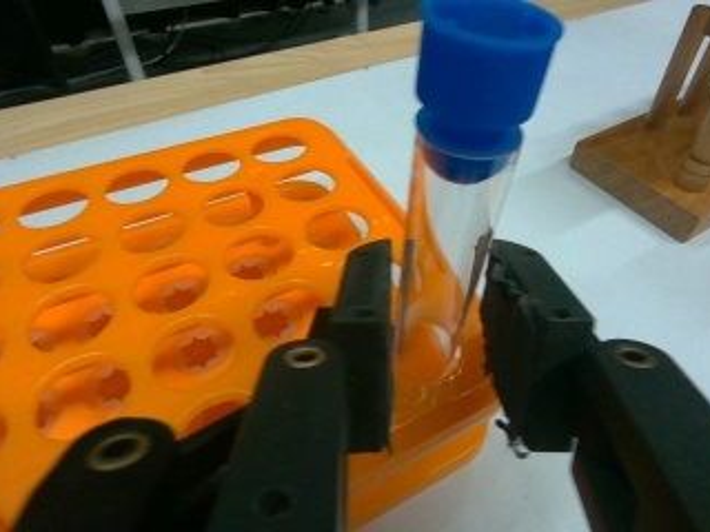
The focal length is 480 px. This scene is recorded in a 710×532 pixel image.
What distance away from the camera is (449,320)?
0.266ft

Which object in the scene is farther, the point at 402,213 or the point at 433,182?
the point at 402,213

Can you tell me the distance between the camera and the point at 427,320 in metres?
0.082

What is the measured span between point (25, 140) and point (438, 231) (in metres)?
0.312

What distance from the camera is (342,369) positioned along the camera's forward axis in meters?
0.066

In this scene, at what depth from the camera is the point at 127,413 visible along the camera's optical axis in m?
0.100

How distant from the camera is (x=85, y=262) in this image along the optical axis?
13.3 centimetres

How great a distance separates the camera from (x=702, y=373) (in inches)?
6.06

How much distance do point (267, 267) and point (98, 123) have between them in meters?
0.238

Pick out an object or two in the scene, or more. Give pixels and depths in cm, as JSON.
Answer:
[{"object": "orange rack", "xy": [149, 275], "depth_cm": 12.7}, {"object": "blue cap", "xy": [469, 167], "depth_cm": 5.6}]

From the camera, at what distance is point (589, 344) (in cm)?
6.8

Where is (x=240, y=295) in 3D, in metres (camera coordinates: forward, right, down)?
(0.121, -0.028, 0.007)

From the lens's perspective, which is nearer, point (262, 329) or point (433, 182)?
point (433, 182)

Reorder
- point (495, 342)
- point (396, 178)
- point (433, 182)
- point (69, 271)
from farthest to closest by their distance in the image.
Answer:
point (396, 178) > point (69, 271) > point (495, 342) > point (433, 182)

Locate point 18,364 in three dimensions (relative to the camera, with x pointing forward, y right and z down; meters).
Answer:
(0.109, -0.072, 0.021)

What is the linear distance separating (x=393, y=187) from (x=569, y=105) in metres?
0.136

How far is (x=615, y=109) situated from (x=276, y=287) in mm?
253

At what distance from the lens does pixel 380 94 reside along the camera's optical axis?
28.9 cm
